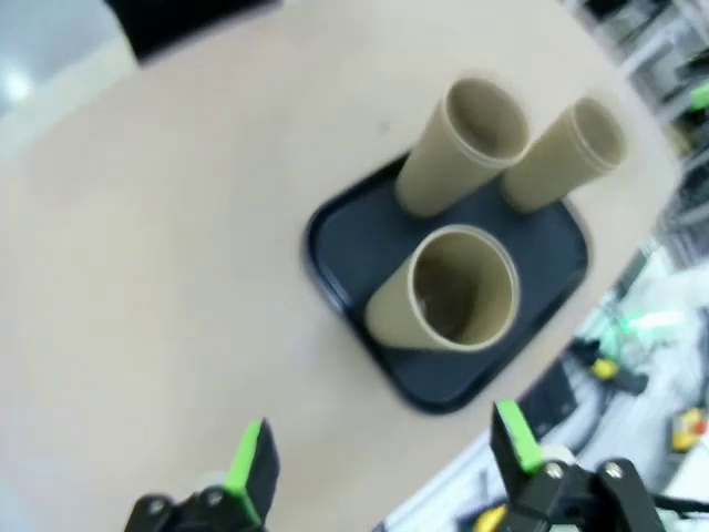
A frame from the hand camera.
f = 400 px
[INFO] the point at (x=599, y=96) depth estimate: 0.57 m
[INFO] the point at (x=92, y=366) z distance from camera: 0.34 m
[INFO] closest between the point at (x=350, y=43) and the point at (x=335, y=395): The point at (x=335, y=395)
